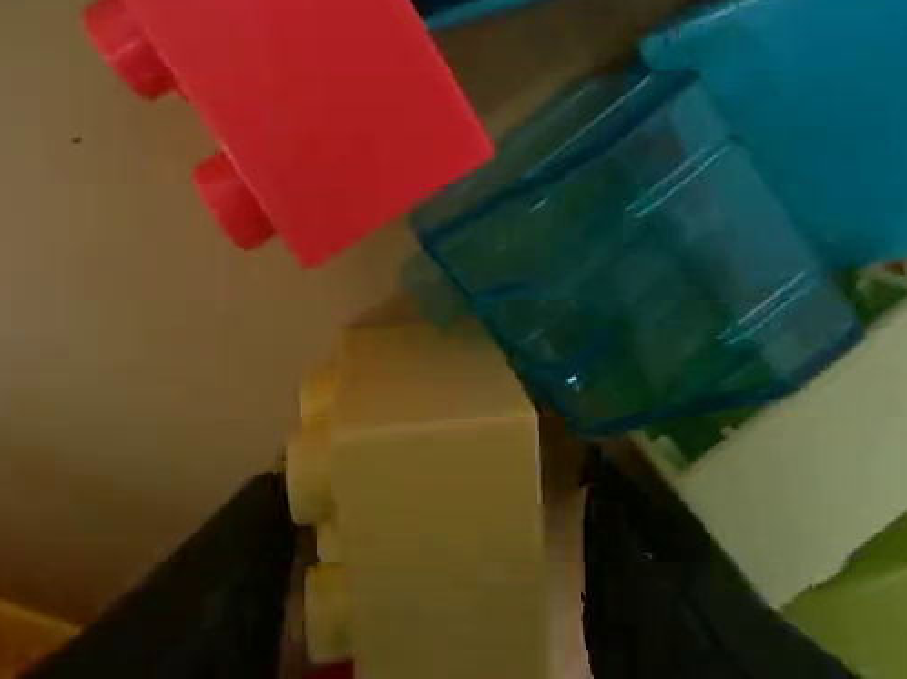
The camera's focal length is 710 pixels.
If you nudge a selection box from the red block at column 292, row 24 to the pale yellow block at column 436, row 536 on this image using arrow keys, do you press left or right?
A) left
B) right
B
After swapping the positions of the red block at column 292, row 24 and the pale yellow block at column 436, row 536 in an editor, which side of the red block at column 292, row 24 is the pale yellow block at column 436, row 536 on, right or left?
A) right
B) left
B
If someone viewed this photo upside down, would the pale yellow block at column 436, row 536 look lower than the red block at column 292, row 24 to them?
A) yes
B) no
B
